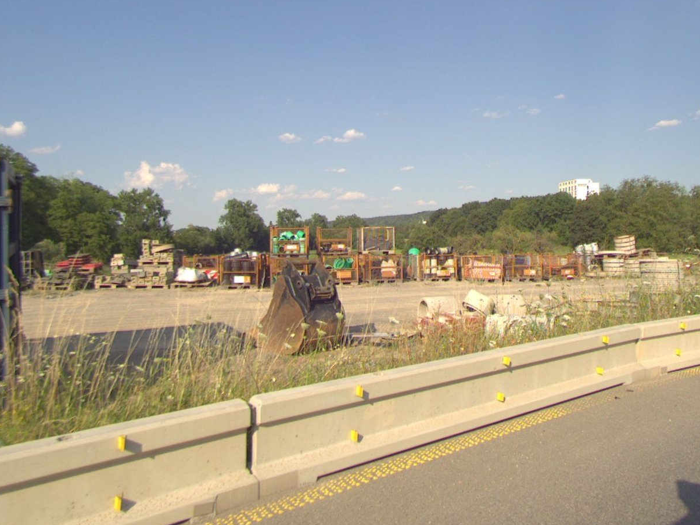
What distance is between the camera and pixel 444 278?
21.4 m

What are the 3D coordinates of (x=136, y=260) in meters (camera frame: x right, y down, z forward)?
(-7.65, -0.09, 21.25)

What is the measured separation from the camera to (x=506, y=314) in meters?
8.59

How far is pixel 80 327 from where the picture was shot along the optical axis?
413 inches

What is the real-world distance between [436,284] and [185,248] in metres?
9.34

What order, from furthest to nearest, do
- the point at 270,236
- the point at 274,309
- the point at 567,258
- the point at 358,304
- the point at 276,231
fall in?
the point at 567,258
the point at 276,231
the point at 270,236
the point at 358,304
the point at 274,309

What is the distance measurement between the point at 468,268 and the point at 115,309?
1242 centimetres

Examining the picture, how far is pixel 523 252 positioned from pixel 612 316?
16.0 meters

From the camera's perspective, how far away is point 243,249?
20.6 m

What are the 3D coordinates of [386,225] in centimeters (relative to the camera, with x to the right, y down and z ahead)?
(135, -131, 2101)

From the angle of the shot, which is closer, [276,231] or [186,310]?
[186,310]

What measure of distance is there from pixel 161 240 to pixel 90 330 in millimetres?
10932

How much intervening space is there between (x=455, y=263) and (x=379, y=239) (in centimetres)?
288

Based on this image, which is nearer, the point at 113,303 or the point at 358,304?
the point at 358,304

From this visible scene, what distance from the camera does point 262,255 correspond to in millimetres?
20106

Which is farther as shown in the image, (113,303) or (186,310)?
(113,303)

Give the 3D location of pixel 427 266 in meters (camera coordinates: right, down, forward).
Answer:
(2.78, 0.14, 20.40)

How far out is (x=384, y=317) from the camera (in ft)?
36.8

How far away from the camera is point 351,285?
1931 cm

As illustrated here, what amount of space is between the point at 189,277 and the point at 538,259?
12.7 metres

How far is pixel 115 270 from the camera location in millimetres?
20660

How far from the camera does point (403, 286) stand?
18.2m

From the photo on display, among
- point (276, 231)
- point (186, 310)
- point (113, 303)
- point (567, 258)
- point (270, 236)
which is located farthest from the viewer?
point (567, 258)
